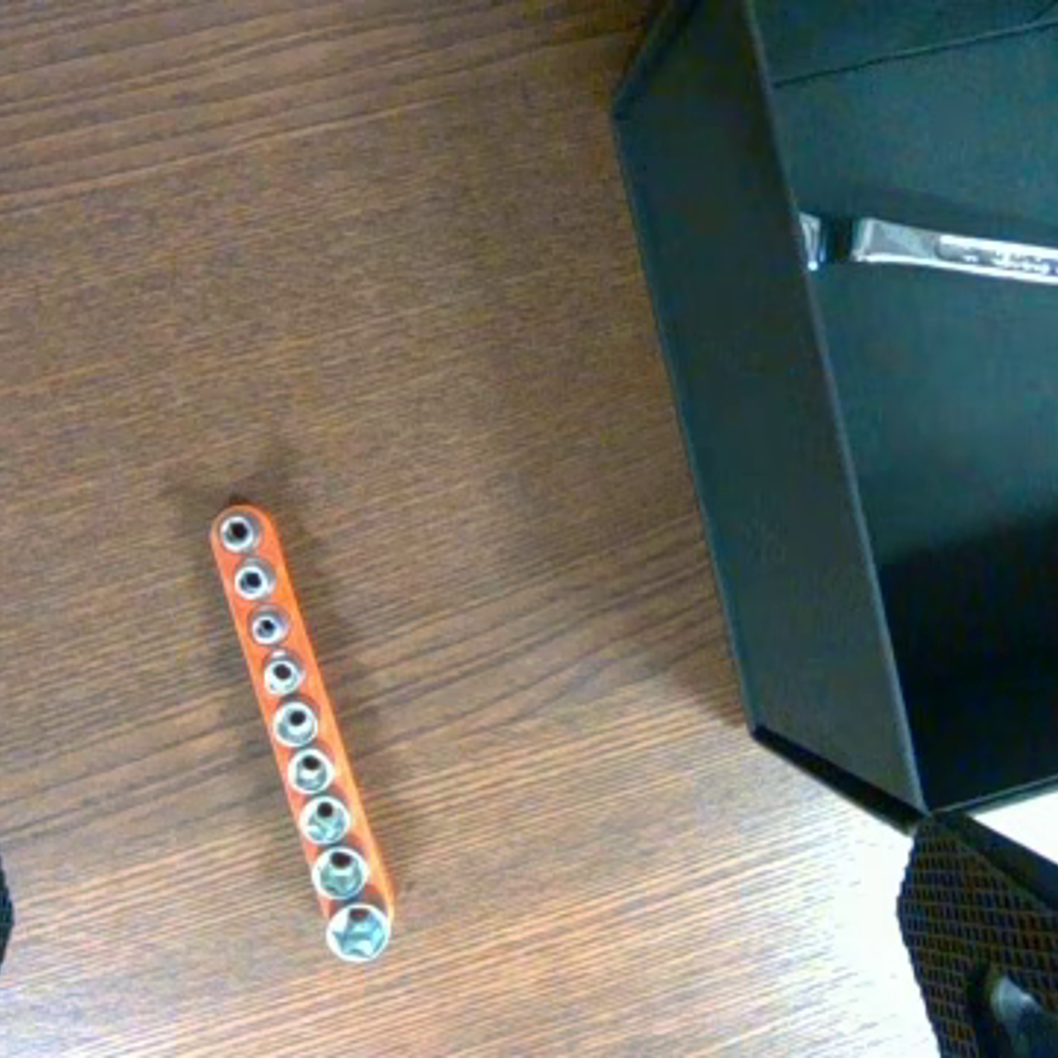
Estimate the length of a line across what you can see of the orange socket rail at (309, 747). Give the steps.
True span ~ 12.0 cm
Opposite edges: (238, 505), (372, 959)
Span in pixels = sqrt((372 - 238)**2 + (959 - 505)**2) = 473 px
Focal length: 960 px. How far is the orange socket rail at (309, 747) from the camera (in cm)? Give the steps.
Distance from the camera = focal length * true span / span in pixels = 960 * 12.0 / 473 = 24.4 cm
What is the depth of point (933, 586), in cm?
27.3
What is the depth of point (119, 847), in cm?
25.7
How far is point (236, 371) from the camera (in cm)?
25.6
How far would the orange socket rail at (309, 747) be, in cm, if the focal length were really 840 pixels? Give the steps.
Distance from the camera = focal length * true span / span in pixels = 840 * 12.0 / 473 = 21.3 cm
